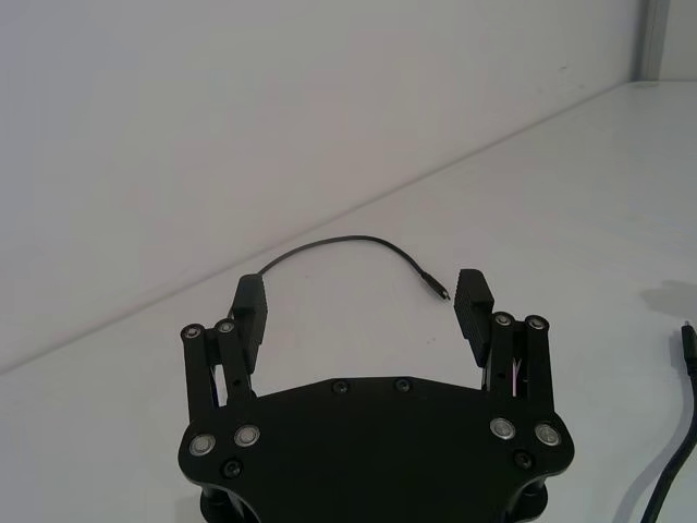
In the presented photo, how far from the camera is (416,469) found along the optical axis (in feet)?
0.306

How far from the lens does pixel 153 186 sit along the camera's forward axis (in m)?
0.434

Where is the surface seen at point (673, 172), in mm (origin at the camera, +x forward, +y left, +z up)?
(497, -382, 106)

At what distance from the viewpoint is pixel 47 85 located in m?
0.365

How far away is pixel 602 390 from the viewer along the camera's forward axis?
0.295 m

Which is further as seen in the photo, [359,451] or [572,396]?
[572,396]

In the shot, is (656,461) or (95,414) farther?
(95,414)

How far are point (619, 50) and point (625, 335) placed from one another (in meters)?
0.721

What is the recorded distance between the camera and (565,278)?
396 millimetres

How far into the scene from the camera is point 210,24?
412mm

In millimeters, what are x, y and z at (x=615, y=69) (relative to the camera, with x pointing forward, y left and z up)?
(816, -517, 374)

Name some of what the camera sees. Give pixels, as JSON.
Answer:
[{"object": "cable", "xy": [362, 238]}]

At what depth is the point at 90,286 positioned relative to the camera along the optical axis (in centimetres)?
43.6

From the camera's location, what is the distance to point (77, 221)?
1.340 feet

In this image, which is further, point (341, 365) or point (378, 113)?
point (378, 113)

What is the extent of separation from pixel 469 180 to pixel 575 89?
0.347 m

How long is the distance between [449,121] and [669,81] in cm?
52.0

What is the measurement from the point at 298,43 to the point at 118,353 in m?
0.384
